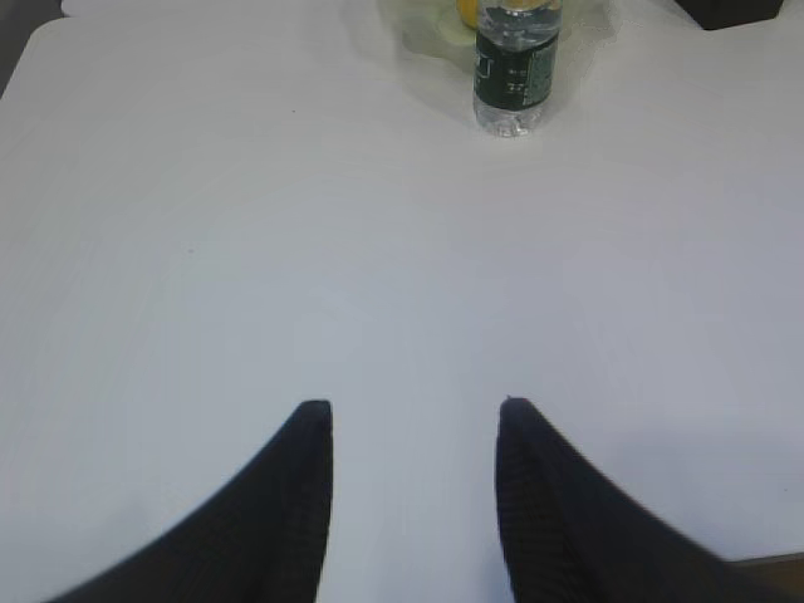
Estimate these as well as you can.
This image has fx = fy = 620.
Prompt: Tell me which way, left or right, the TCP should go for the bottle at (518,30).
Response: My answer: right.

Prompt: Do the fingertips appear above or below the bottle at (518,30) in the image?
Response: In the image, the fingertips are below the bottle at (518,30).

